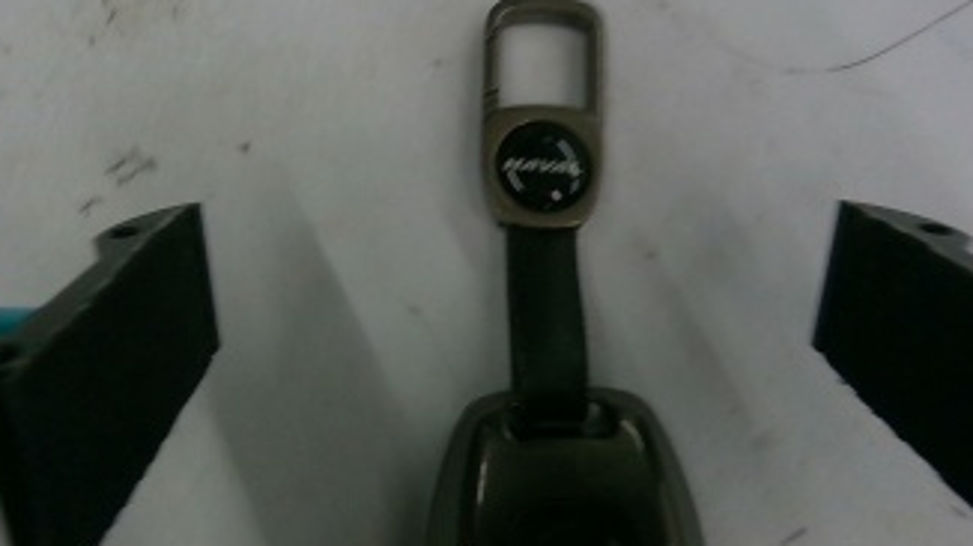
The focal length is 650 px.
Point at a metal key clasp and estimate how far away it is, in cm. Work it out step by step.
Location: (544, 138)
Opposite edges: (485, 111), (598, 111)
Size in the image = 598 - 485 = 113 px
True size ≈ 1.9 cm
Distance = focal length · true size / size in the image = 650 · 1.9 / 113 = 10.9 cm
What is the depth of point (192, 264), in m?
0.09
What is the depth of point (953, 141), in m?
0.11
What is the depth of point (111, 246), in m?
0.08
